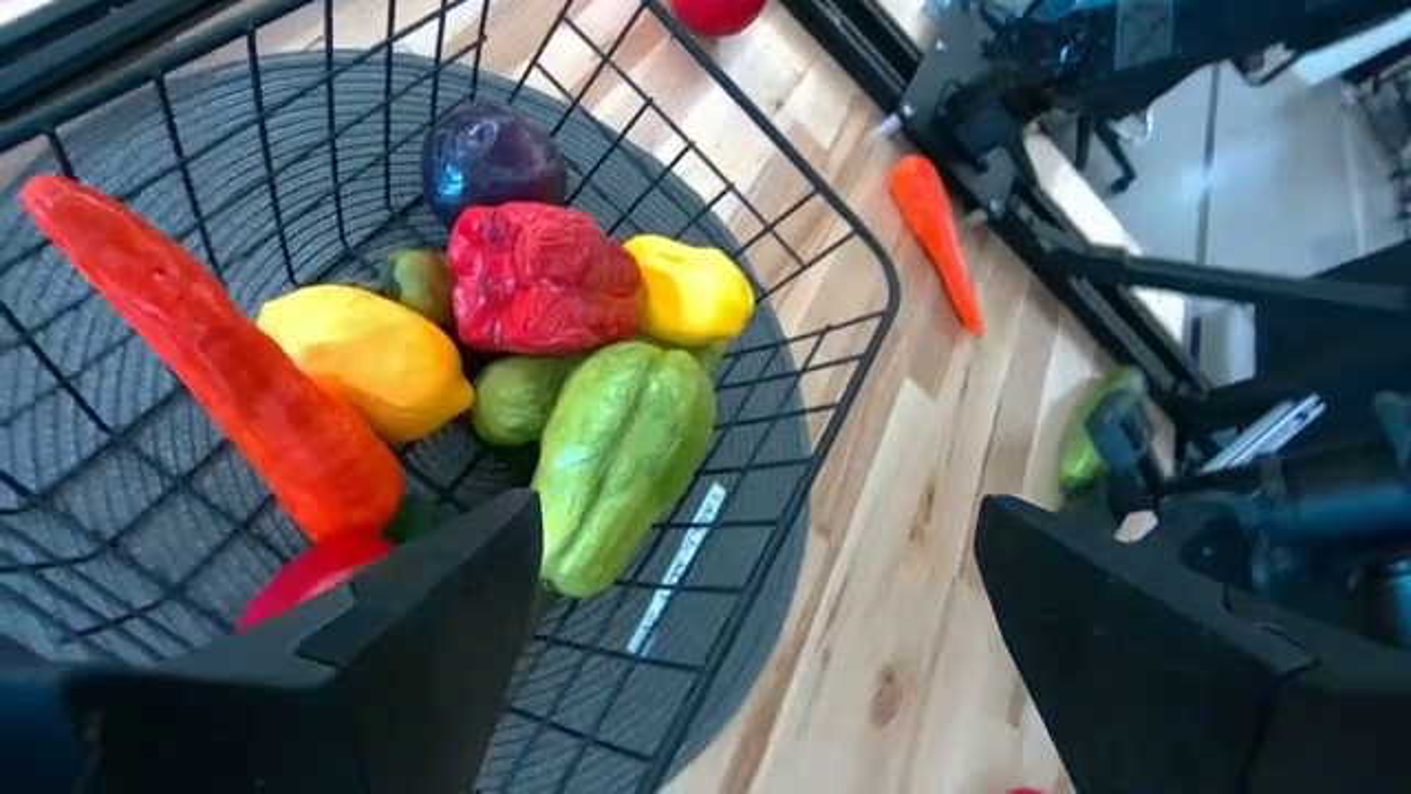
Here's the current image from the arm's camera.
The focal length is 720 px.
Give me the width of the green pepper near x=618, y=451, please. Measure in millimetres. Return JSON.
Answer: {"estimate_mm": 58}
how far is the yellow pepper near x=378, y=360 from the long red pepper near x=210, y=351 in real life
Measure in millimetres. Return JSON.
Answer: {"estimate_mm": 60}
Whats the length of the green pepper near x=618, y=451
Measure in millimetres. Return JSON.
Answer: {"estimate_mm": 102}
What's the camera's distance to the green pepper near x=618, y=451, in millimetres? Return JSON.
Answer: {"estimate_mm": 259}
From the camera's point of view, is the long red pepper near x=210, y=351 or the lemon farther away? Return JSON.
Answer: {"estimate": "lemon"}
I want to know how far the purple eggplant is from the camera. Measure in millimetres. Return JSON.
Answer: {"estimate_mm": 305}
